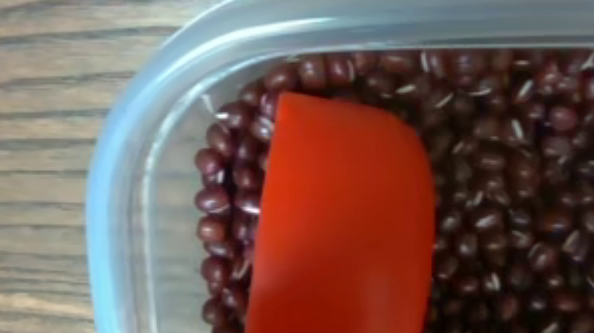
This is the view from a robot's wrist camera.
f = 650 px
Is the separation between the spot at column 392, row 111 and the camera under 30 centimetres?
Yes.
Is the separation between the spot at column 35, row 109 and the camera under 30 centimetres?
Yes.
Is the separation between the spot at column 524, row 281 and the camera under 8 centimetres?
No.
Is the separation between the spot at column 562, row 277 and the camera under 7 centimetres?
No.
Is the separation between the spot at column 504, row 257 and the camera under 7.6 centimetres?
No.
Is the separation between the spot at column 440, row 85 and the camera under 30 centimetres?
Yes.
